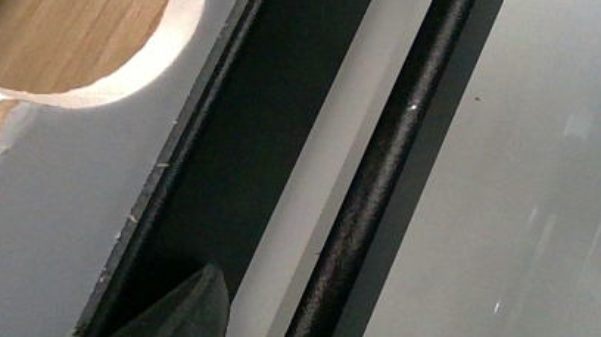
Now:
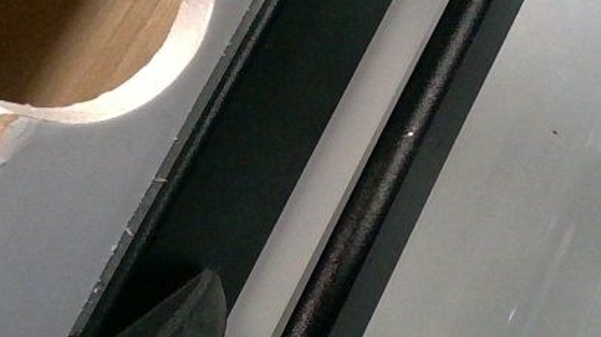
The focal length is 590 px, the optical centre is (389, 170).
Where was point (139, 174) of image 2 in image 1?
moved
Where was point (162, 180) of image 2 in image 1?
moved
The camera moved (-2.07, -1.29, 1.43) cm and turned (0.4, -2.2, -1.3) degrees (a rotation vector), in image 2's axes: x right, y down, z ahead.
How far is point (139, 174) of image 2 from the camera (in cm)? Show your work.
In image 1: it moved, so can't triangulate
Depth ≈ 8.6 cm
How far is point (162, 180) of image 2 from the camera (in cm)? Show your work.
In image 1: it moved, so can't triangulate
Depth ≈ 8.9 cm
